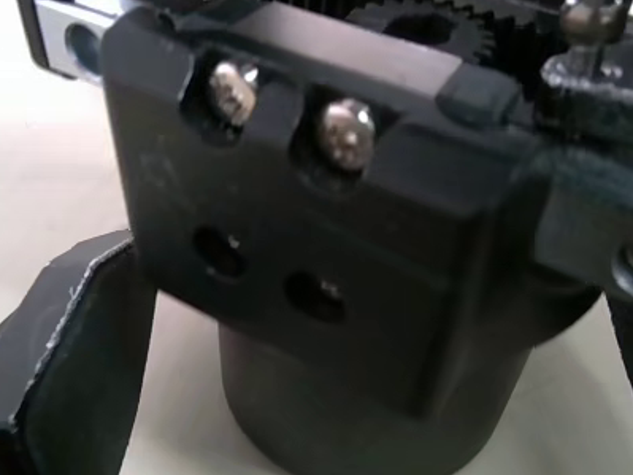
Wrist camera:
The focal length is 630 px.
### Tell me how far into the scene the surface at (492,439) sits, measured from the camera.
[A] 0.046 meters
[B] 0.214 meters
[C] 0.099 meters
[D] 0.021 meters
C

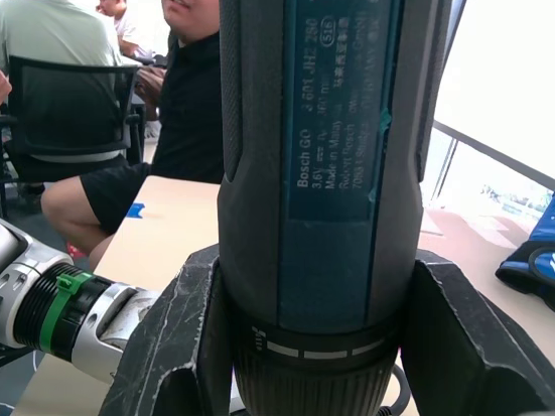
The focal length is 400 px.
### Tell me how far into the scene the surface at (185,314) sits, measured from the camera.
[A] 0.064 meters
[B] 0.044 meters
A

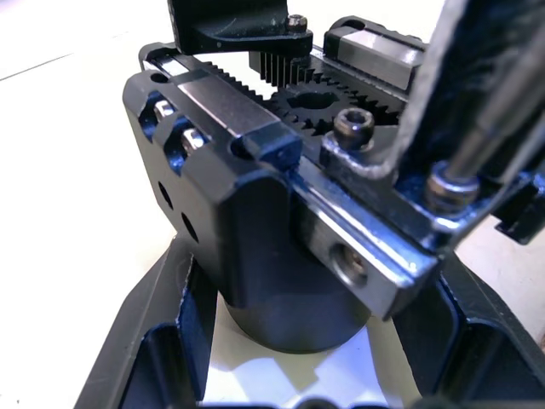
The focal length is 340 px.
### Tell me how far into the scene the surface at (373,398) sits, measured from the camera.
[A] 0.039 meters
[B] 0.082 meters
B

